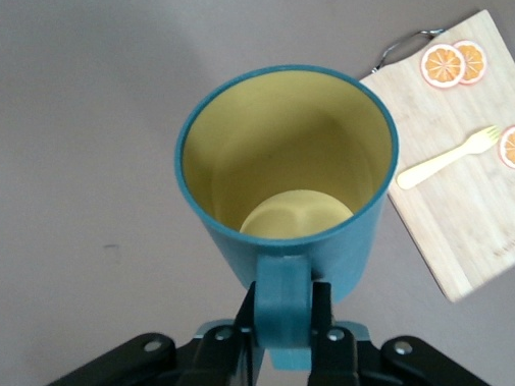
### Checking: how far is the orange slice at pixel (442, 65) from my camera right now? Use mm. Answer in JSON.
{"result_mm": 518}

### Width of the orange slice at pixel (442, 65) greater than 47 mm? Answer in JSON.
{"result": true}

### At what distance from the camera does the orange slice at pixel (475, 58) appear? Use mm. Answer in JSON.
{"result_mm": 525}

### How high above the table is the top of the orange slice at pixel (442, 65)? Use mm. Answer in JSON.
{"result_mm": 24}

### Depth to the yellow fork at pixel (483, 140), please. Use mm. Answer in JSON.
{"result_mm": 531}

